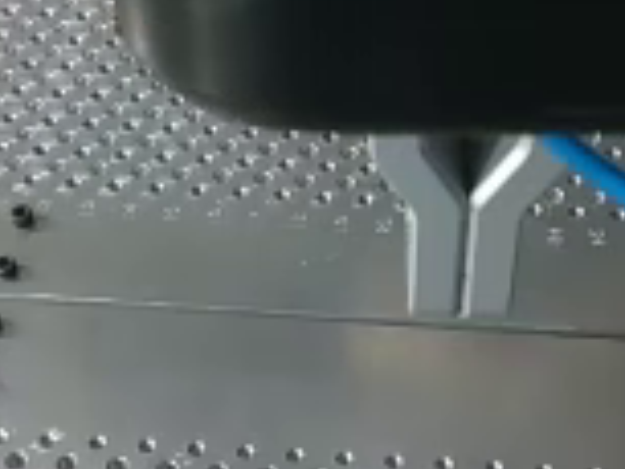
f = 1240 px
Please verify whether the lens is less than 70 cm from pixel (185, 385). yes
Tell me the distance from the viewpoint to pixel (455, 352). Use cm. 53.0 cm from the camera.
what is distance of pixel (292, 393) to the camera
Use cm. The camera is 51.8 cm from pixel (292, 393).
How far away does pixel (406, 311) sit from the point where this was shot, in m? It's roughly 0.544 m from the lens.
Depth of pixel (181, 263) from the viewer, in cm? Looks like 56.4 cm.
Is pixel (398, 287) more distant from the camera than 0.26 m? yes
